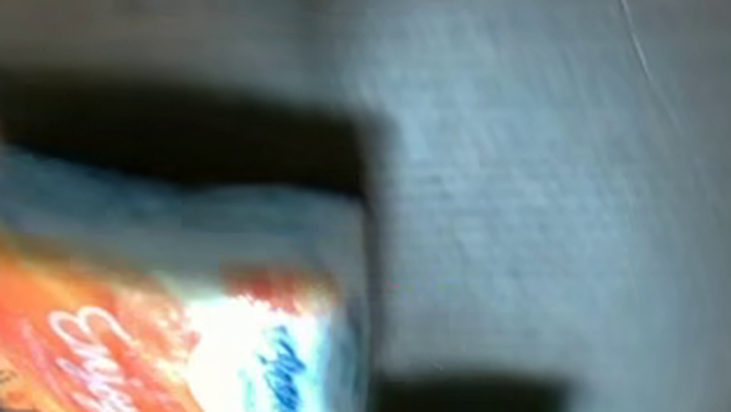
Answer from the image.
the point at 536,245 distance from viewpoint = 0.138 m
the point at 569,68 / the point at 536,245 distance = 0.036 m
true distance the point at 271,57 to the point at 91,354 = 0.058 m
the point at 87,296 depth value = 0.127 m
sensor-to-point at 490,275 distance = 0.145 m
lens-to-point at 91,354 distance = 0.133 m
